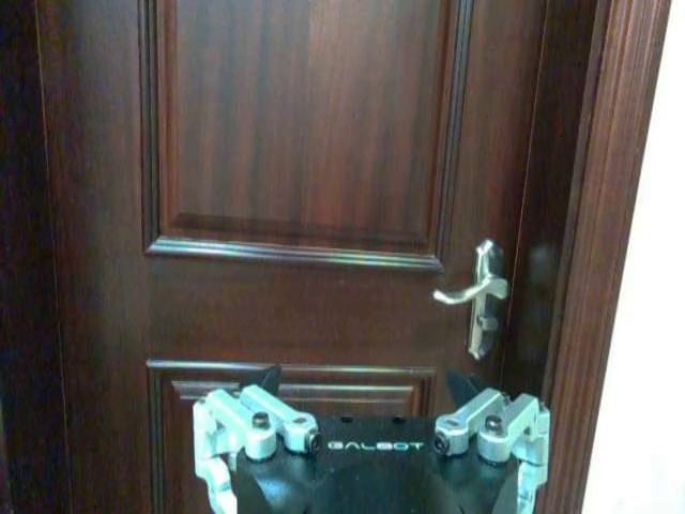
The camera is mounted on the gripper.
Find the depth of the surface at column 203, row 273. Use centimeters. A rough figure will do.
Approximately 49cm

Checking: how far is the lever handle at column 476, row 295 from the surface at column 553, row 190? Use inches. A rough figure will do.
Approximately 6in

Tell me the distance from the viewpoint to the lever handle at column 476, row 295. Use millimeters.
Approximately 496mm

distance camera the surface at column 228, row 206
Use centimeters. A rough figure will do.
Approximately 48cm

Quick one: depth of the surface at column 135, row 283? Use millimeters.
Approximately 483mm

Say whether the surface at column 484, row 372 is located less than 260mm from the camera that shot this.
No

